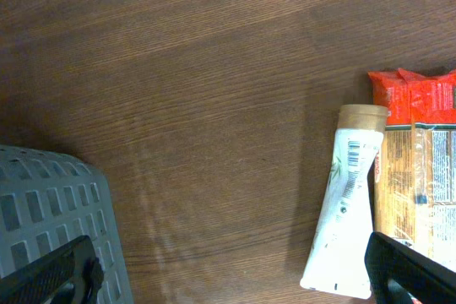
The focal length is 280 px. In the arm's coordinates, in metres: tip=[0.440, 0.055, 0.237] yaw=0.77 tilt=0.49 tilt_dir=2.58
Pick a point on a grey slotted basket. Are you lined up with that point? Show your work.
Grey slotted basket: at (37, 198)
Spot straight below the gripper: (257, 184)
Gap right in the picture ≈ -0.175 m
Gap up in the picture ≈ -0.003 m
Picture right, in the arm's axes = (cos(yaw), sin(yaw)) = (cos(0.77), sin(0.77)) = (0.718, 0.696)
Picture up, in the arm's axes = (-sin(yaw), cos(yaw)) = (-0.696, 0.718)
Move = gap right × picture right + gap up × picture up = -0.175 × (0.718, 0.696) + (-0.003) × (-0.696, 0.718) = (-0.124, -0.124) m
Target = tip + move = (0.440, 0.055) + (-0.124, -0.124) = (0.316, -0.069) m
Distance to move = √((-0.124)² + (-0.124)²) = 0.175 m
Lined up (within 0.02 m)? 0.175 ≥ 0.02, so no
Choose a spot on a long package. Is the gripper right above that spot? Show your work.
Long package: at (418, 205)
Spot straight below the gripper: (257, 184)
Gap right in the picture ≈ 0.171 m
Gap up in the picture ≈ -0.016 m
Picture right, in the arm's axes = (cos(yaw), sin(yaw)) = (cos(0.77), sin(0.77)) = (0.718, 0.696)
Picture up, in the arm's axes = (-sin(yaw), cos(yaw)) = (-0.696, 0.718)
Move = gap right × picture right + gap up × picture up = 0.171 × (0.718, 0.696) + (-0.016) × (-0.696, 0.718) = (0.134, 0.108) m
Target = tip + move = (0.440, 0.055) + (0.134, 0.108) = (0.574, 0.163) m
Distance to move = √(0.134² + 0.108²) = 0.172 m
Lined up (within 0.02 m)? 0.172 ≥ 0.02, so no
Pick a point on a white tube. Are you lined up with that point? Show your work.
White tube: at (335, 274)
Spot straight below the gripper: (257, 184)
Gap right in the picture ≈ 0.091 m
Gap up in the picture ≈ -0.099 m
Picture right, in the arm's axes = (cos(yaw), sin(yaw)) = (cos(0.77), sin(0.77)) = (0.718, 0.696)
Picture up, in the arm's axes = (-sin(yaw), cos(yaw)) = (-0.696, 0.718)
Move = gap right × picture right + gap up × picture up = 0.091 × (0.718, 0.696) + (-0.099) × (-0.696, 0.718) = (0.134, -0.008) m
Target = tip + move = (0.440, 0.055) + (0.134, -0.008) = (0.574, 0.047) m
Distance to move = √(0.134² + (-0.008)²) = 0.134 m
Lined up (within 0.02 m)? 0.134 ≥ 0.02, so no
